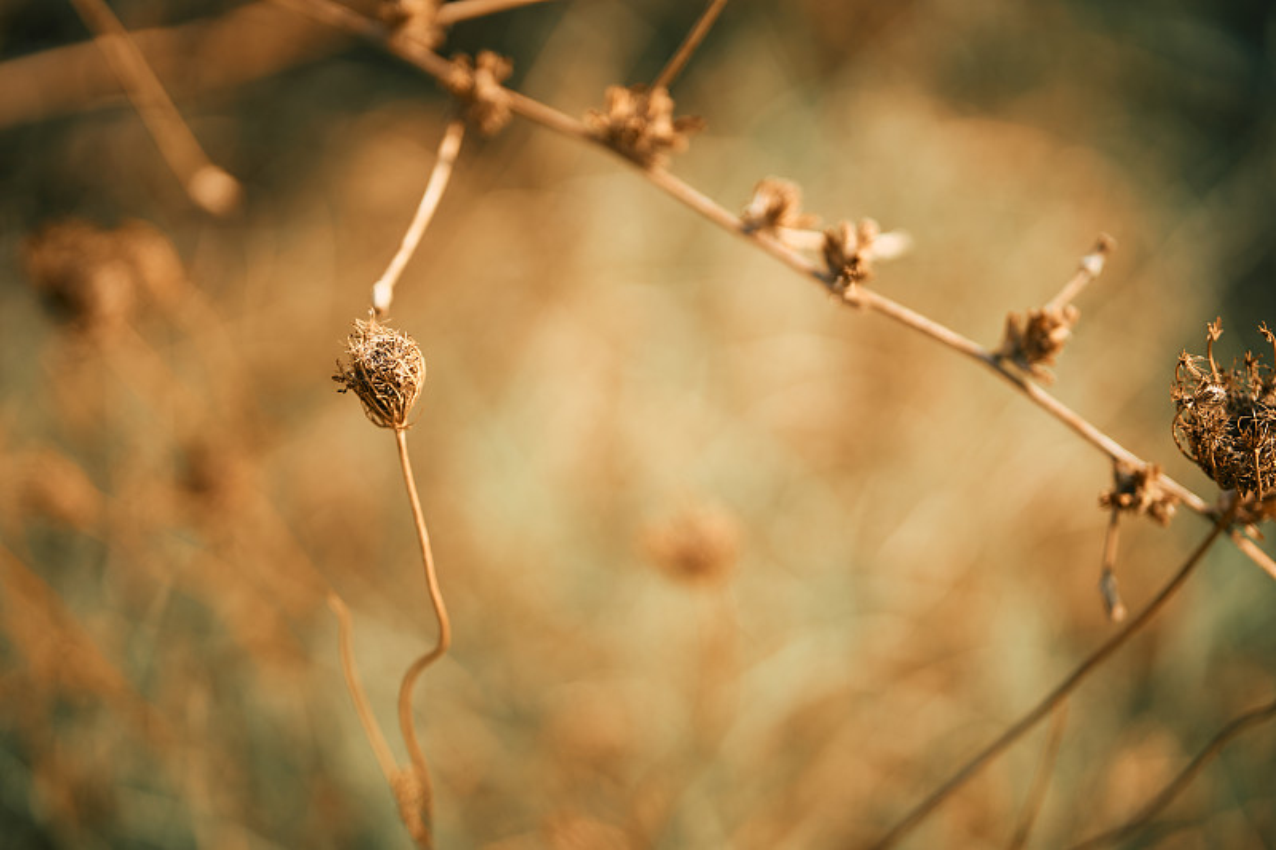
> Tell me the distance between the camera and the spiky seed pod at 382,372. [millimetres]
206 mm
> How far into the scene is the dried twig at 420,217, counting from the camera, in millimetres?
217 mm
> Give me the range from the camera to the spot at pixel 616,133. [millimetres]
239 mm
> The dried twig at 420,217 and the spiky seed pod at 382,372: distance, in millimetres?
38 mm
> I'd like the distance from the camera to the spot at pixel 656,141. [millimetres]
239 mm
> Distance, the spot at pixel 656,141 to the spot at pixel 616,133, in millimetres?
10 mm
